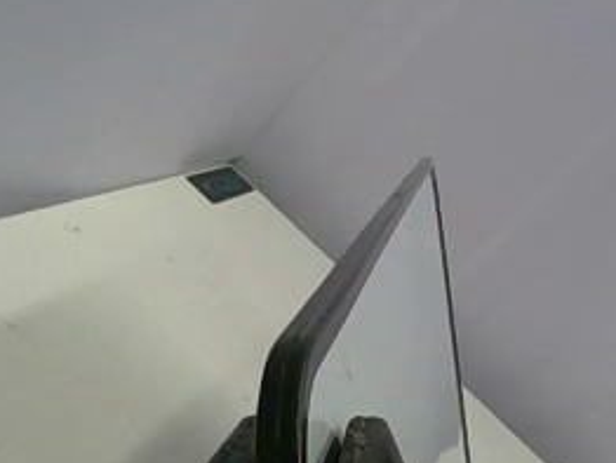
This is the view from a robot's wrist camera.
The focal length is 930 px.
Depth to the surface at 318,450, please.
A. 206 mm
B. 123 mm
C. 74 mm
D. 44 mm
B
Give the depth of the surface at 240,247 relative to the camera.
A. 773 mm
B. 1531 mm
A
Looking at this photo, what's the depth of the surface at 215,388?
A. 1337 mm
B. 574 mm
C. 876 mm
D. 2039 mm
B
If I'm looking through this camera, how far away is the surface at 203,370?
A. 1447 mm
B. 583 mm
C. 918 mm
B
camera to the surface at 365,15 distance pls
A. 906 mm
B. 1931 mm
A
